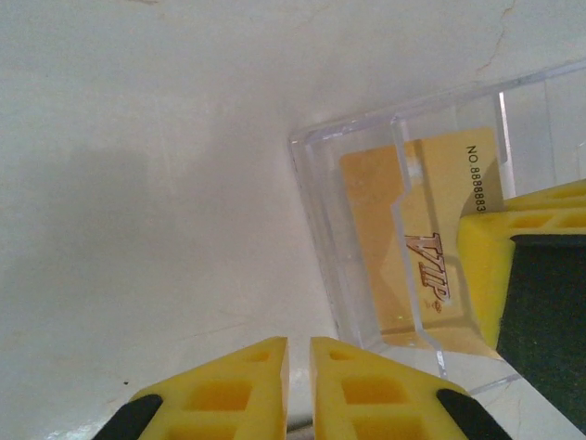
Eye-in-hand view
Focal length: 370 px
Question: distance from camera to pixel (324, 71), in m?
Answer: 0.146 metres

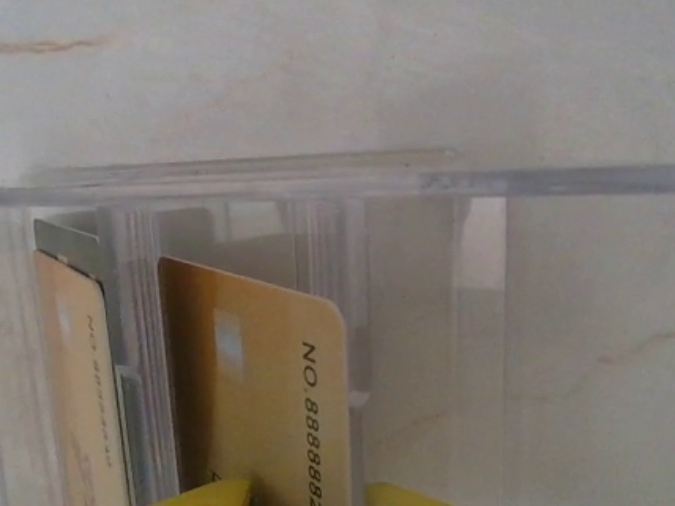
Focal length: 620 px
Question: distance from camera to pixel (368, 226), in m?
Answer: 0.122 metres

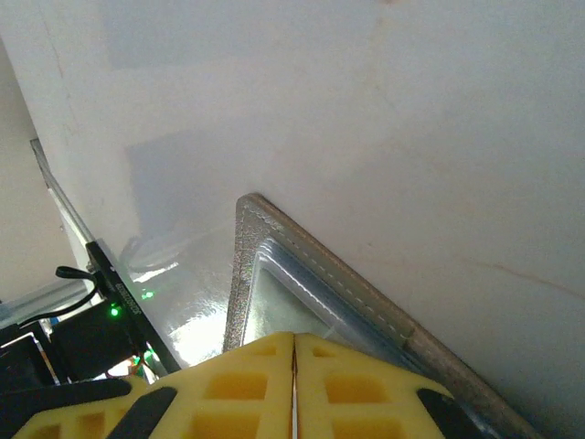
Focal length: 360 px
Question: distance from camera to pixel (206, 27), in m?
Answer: 0.092 metres

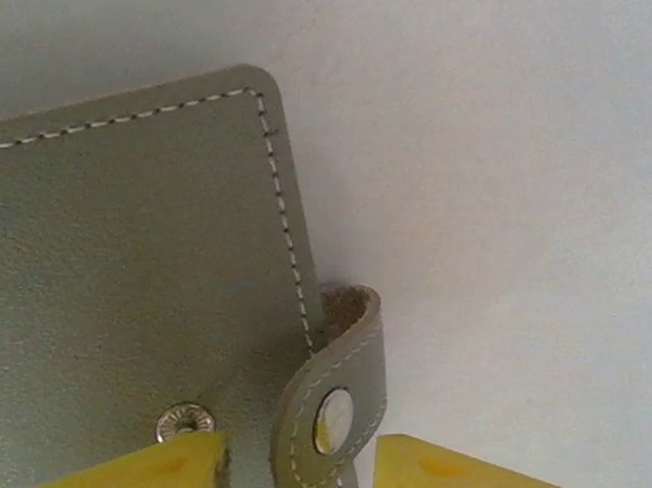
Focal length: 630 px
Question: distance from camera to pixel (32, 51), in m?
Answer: 0.092 metres

